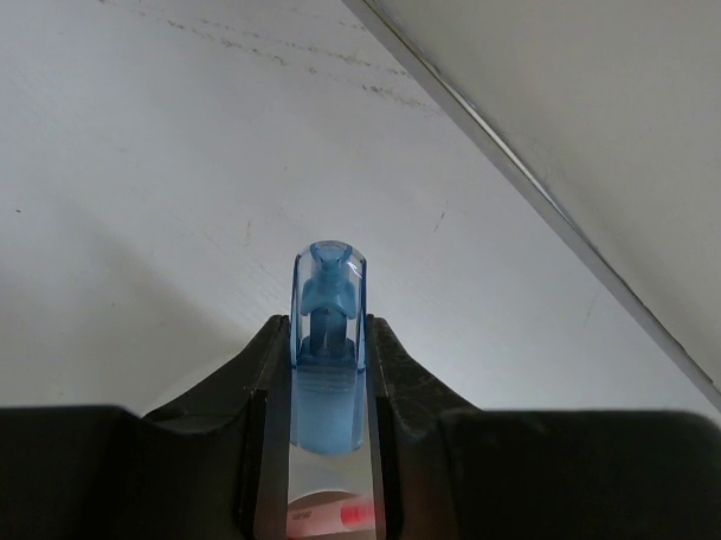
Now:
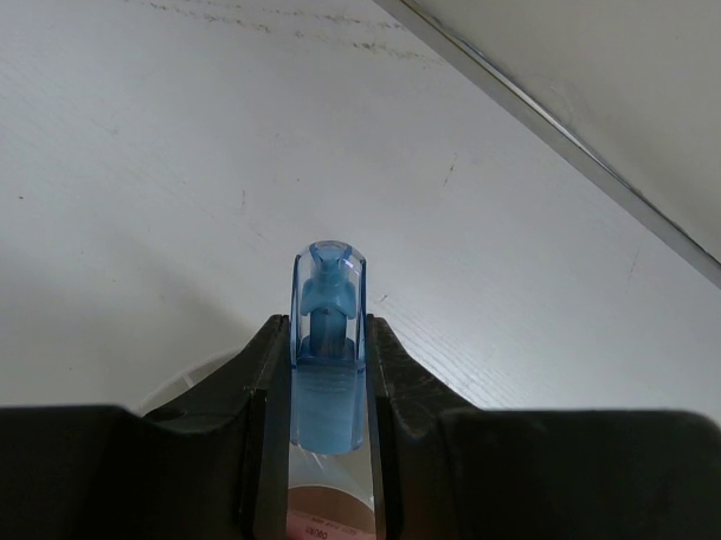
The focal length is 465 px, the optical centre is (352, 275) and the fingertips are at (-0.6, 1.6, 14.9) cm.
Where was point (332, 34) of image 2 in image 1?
[343, 74]
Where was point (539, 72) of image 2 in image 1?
[524, 132]
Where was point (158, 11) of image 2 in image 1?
[173, 29]
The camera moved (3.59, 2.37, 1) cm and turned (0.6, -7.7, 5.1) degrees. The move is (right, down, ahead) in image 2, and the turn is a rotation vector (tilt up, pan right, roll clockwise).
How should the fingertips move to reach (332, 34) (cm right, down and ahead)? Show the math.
In image 1: (343, 74)
Lens distortion: small
With the camera's turn undone = (343, 74) rotated by (-0.6, 7.7, -5.1) degrees = (388, 78)
Disparity in x = 388 - 332 = 56 px
Pixels from centre = 388 - 352 = 36 px
Depth = (focal length * move right - pixels from centre * move ahead) / disparity = (465 * 3.59 - 36 * 1) / 56 = (1669.35 - 36) / 56 = 1633.35 / 56 = 29.2 cm
Right of the camera = (x - centre x) * depth / focal length = (332 - 352) * 29.2 / 465 = -1.3 cm
Down from the camera = (y - centre y) * depth / focal length = (34 - 275) * 29.2 / 465 = -15.1 cm
Offset = (right, down, depth) - fingertips = (-1.3, -15.1, 29.2) - (-0.6, 1.6, 14.9) = (-0.7, -16.7, 14.3) cm
Between the fingers? no
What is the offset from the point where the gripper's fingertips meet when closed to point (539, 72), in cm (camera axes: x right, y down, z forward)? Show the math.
In image 1: (524, 132)
Lens distortion: small
With the camera's turn undone = (524, 132) rotated by (-0.6, 7.7, -5.1) degrees = (584, 111)
Disparity in x = 584 - 539 = 45 px
Pixels from centre = 584 - 352 = 232 px
Depth = (focal length * move right - pixels from centre * move ahead) / disparity = (465 * 3.59 - 232 * 1) / 45 = (1669.35 - 232) / 45 = 1437.35 / 45 = 31.9 cm
Right of the camera ~ 13.0 cm
Down from the camera ~ -14.1 cm
Offset = (right, down, depth) - fingertips = (13.0, -14.1, 31.9) - (-0.6, 1.6, 14.9) = (13.6, -15.7, 17.0) cm
Between the fingers? no
